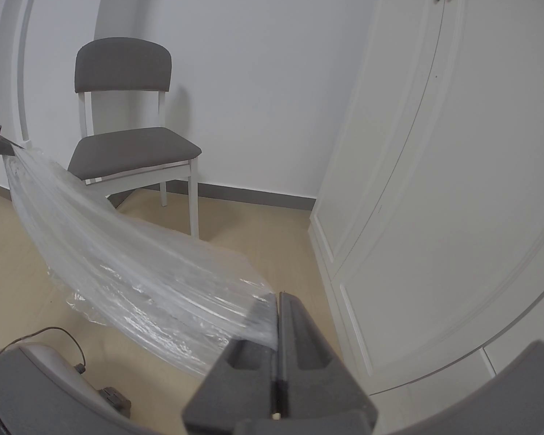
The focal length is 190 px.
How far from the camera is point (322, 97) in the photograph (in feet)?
2.627

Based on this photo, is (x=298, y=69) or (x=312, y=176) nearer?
(x=298, y=69)

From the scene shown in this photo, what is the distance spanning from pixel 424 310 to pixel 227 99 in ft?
3.418

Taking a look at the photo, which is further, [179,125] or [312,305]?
[179,125]

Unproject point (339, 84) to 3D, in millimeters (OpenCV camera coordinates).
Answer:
(335, -650, 760)

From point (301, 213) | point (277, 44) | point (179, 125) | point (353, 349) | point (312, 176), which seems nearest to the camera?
point (353, 349)

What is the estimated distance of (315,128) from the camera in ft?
2.948

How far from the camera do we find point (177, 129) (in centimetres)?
85.0

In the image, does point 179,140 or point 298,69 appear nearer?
point 179,140

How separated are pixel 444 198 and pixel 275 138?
81.5cm

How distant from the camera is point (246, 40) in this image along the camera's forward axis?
0.624 meters

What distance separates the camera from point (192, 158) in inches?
20.82

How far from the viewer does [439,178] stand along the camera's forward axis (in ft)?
0.922

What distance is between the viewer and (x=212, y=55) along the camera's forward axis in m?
0.654

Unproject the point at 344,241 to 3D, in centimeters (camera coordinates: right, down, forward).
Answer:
(25.1, 8.5, 62.4)

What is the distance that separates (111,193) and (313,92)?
3.018ft

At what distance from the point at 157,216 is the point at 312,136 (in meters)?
0.917

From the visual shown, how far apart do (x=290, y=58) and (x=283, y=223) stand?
0.849 meters

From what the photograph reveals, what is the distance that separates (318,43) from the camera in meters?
0.638

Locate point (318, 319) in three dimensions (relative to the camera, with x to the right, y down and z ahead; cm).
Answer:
(16.6, 37.5, 63.4)

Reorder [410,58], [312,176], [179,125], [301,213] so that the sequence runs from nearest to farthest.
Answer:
[410,58] → [179,125] → [312,176] → [301,213]

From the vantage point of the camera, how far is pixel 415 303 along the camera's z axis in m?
0.309

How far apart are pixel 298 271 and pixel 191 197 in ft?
1.733
